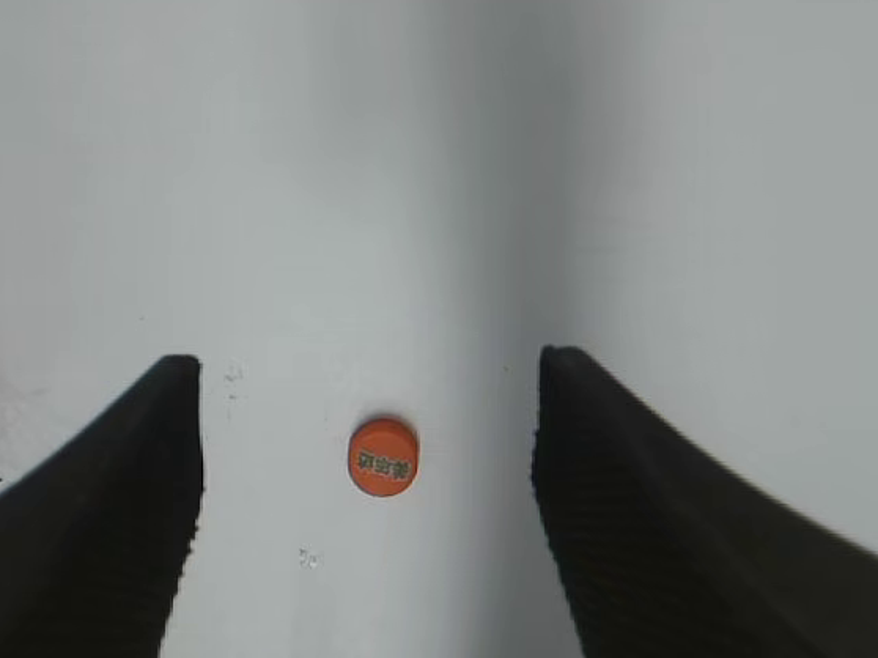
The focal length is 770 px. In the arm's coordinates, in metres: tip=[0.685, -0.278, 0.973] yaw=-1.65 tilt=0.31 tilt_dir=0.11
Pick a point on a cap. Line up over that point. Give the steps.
Cap: pixel (384, 458)
Going straight down, the gripper lands at: (389, 255)
Gap right in the picture: about -0.002 m
Gap up in the picture: about -0.080 m
Picture right, in the arm's axes = (cos(yaw), sin(yaw)) = (cos(-1.65), sin(-1.65)) = (-0.079, -0.997)
Picture up, in the arm's axes = (-sin(yaw), cos(yaw)) = (0.997, -0.079)
Move = gap right * picture right + gap up * picture up = -0.002 * (-0.079, -0.997) + (-0.080) * (0.997, -0.079) = (-0.080, 0.008) m
New position = tip + move = (0.685, -0.278) + (-0.080, 0.008) = (0.605, -0.270) m
Length of the move = sqrt((-0.080)^2 + 0.008^2) = 0.080 m
Lined up before moving (within 0.02 m)? 0.080 >= 0.02, so no
